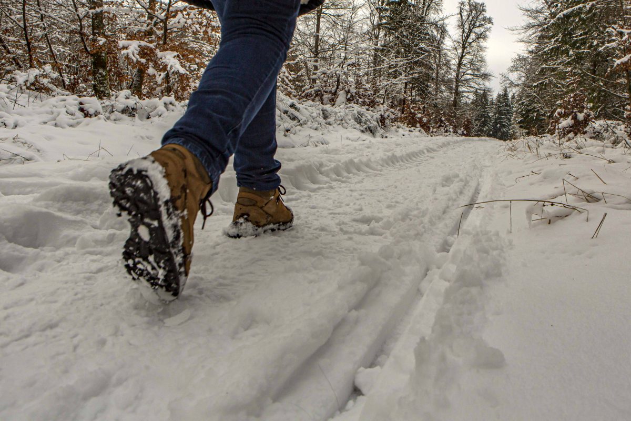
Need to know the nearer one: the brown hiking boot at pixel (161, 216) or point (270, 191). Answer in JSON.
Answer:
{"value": "brown hiking boot at pixel (161, 216)"}
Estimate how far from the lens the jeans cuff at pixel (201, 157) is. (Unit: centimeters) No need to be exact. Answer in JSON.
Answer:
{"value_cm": 83}
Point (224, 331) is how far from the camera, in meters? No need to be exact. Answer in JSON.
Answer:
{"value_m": 0.81}
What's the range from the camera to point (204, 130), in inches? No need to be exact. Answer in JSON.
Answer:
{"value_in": 33}
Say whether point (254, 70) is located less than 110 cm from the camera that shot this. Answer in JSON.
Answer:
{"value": true}
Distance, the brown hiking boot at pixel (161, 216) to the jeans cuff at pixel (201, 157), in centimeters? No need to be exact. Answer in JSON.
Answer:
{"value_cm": 15}
